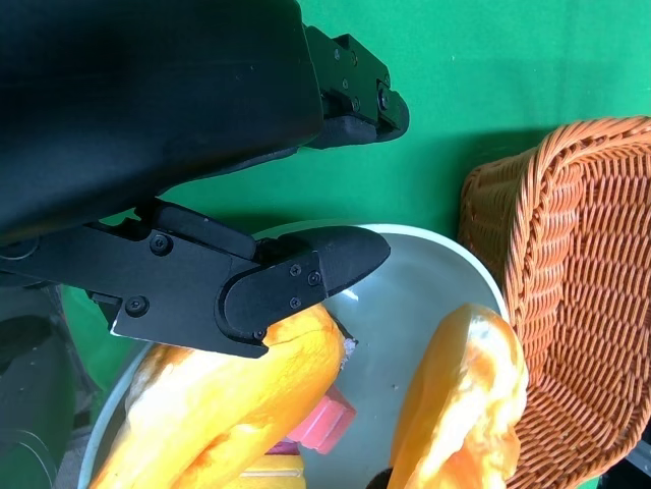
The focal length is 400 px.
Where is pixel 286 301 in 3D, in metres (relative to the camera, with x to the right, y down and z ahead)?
(-0.013, 0.016, 0.116)

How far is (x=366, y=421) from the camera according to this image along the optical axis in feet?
0.785

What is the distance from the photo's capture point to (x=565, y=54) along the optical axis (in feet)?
0.849

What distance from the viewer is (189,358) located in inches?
4.74

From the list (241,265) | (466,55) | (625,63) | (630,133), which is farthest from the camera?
(625,63)

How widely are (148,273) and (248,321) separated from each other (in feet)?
0.098

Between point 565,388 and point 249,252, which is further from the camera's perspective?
point 565,388

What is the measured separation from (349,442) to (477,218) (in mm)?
152

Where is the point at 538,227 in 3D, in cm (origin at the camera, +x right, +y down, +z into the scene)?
(9.0, -0.8, 17.4)

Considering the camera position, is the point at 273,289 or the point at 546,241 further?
the point at 546,241

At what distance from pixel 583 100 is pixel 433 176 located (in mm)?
134

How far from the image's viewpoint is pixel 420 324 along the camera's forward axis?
0.797 feet

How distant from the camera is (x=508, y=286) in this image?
185 millimetres

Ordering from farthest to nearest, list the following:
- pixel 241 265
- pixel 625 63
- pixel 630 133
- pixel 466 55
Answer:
1. pixel 625 63
2. pixel 466 55
3. pixel 630 133
4. pixel 241 265

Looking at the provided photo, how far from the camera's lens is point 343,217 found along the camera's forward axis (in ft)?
0.744

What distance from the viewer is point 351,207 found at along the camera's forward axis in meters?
0.227

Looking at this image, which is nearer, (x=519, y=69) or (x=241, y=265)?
(x=241, y=265)

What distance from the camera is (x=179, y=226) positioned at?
103 millimetres

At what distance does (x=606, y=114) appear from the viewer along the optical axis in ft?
0.962

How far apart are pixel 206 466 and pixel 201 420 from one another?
0.017 metres

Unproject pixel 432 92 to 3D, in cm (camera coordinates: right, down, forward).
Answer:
(5.7, -8.7, 22.6)

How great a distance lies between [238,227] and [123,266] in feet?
0.376

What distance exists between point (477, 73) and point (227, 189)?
161 mm
